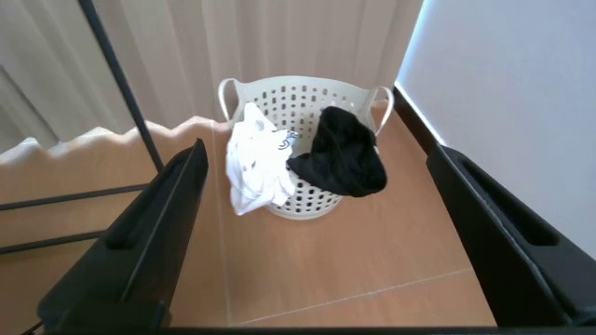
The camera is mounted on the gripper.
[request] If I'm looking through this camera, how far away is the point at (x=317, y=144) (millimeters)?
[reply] ~774 millimeters
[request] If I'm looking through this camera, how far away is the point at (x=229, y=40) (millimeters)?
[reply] ~1035 millimeters
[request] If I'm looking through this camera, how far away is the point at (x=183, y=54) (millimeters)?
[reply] ~1061 millimeters
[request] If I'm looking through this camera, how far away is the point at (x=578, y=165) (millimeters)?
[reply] ~692 millimeters
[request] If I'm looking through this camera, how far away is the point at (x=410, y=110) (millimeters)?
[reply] ~1301 millimeters
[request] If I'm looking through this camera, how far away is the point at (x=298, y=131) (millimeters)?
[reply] ~1127 millimeters
